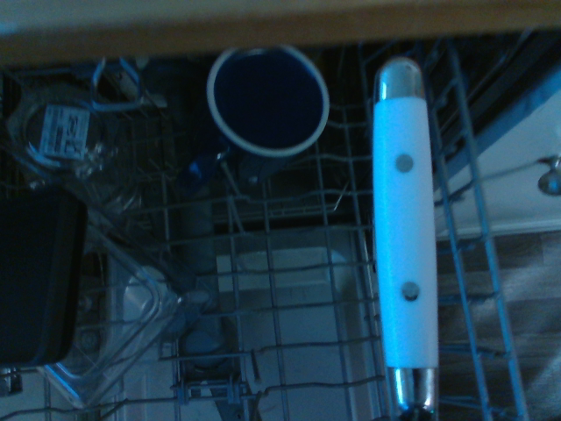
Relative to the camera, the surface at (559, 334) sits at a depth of 70.2cm.
